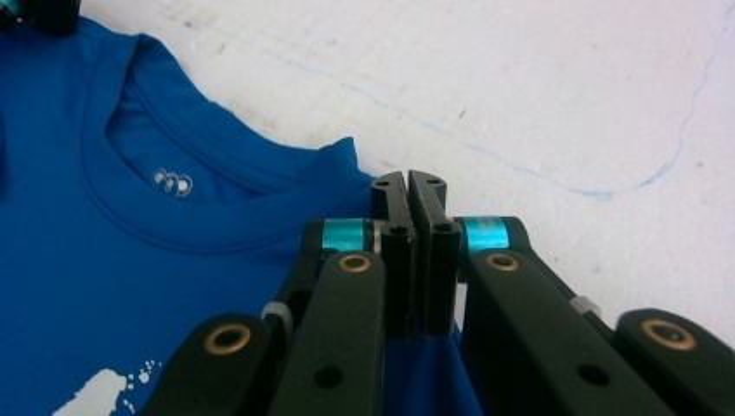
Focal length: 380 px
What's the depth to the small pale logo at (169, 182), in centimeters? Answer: About 13.5 centimeters.
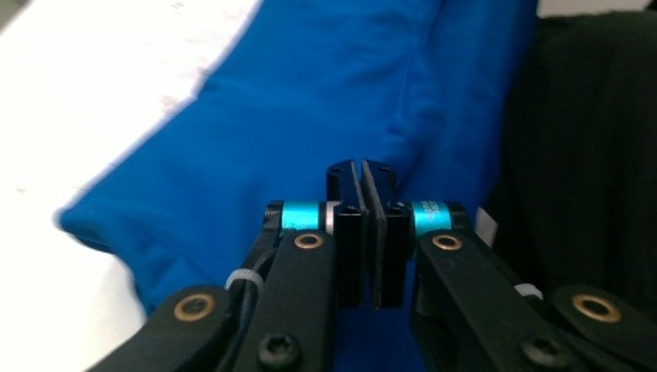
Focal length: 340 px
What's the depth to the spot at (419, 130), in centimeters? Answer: About 13.1 centimeters.
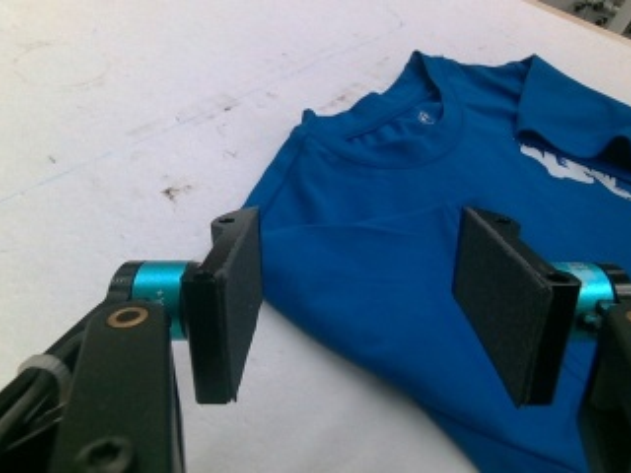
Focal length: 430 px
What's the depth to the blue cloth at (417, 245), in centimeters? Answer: About 19.8 centimeters.
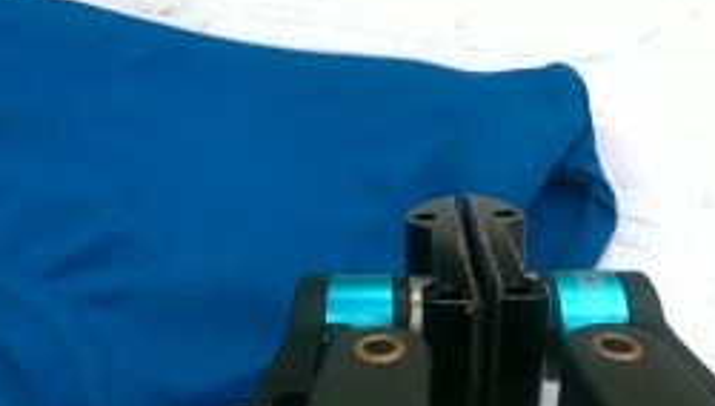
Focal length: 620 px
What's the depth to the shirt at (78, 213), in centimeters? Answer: About 22.1 centimeters.
